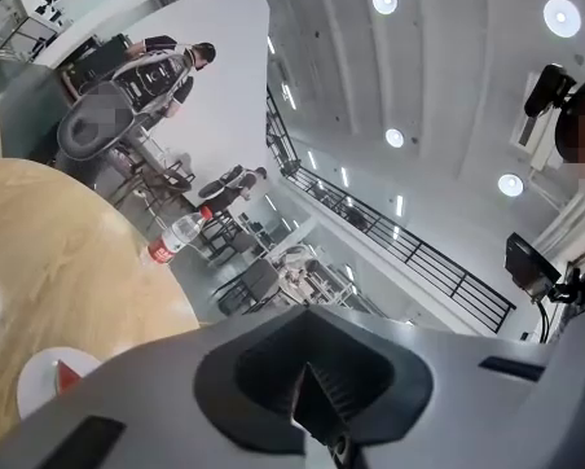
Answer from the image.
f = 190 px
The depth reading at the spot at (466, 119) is 2.82 m.
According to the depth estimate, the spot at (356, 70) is 3.92 m from the camera.
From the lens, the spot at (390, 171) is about 5.17 m away.
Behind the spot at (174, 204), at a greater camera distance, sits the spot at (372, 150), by 2.18 m.
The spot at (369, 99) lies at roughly 4.39 m from the camera.
